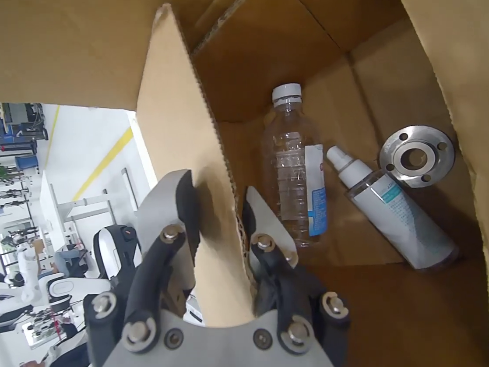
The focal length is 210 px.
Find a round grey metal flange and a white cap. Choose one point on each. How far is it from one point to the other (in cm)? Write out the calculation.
Round grey metal flange: at (418, 154), depth ≈ 17.0 cm
White cap: at (352, 170), depth ≈ 19.8 cm
Offset in the image plane ≈ 4.4 cm
Depth offset = 19.8 − 17.0 = 2.8 cm
Distance = √(offset in the image plane² + depth offset²) = √(4.4² + 2.8²) = 5.2 cm
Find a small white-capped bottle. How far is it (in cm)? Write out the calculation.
Pixel: (422, 242)
Edges: (331, 147), (442, 264)
Size in the image = √((442 − 331)² + (264 − 147)²) = 161 px
Real size ≈ 13.9 cm
Distance from the camera = focal length × real size ÷ size in the image = 210 × 13.9 ÷ 161 = 18.1 cm
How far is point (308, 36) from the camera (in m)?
0.156
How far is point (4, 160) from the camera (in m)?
4.687
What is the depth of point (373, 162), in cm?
19.4
